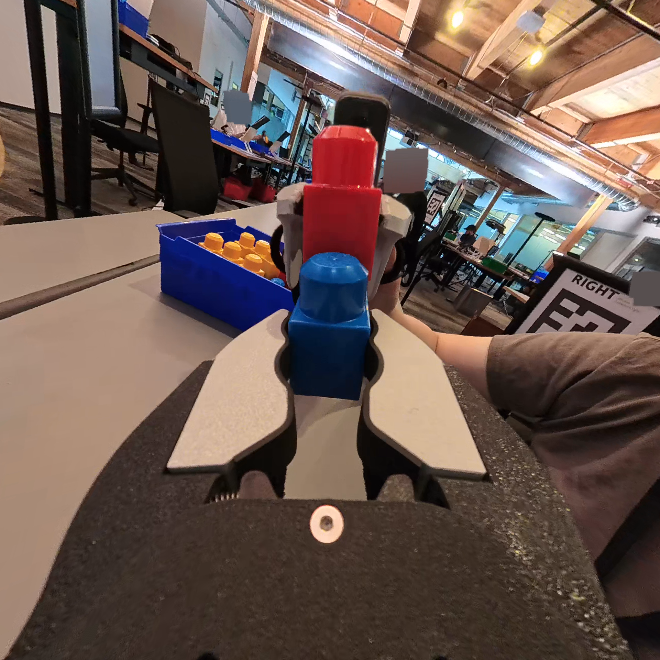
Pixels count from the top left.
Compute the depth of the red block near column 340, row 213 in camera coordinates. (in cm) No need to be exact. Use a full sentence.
The red block near column 340, row 213 has a depth from the camera of 12 cm.
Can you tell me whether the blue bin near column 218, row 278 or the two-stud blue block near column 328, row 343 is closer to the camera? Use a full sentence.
When the blue bin near column 218, row 278 and the two-stud blue block near column 328, row 343 are compared by distance to the camera, the closer is the two-stud blue block.
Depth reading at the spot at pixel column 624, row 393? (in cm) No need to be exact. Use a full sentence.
From the viewpoint of this photo, the spot at pixel column 624, row 393 is 31 cm away.
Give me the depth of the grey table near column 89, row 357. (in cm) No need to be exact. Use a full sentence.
The distance from the camera to the grey table near column 89, row 357 is 29 cm.
